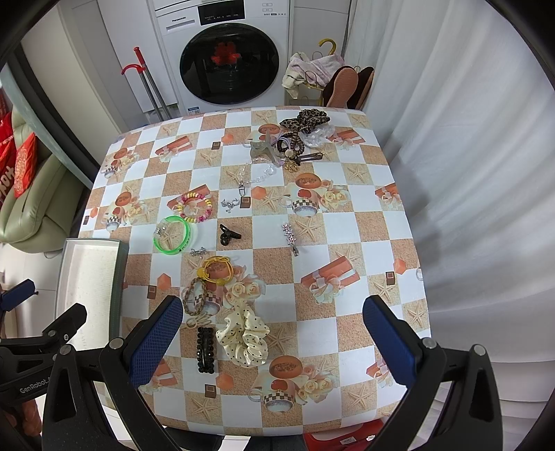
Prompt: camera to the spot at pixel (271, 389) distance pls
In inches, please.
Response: 11 inches

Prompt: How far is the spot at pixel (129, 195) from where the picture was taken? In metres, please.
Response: 0.42 metres

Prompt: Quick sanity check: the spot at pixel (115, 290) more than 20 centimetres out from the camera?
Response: Yes

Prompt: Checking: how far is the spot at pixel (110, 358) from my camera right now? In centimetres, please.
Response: 5 centimetres

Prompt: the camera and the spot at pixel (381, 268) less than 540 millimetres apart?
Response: Yes

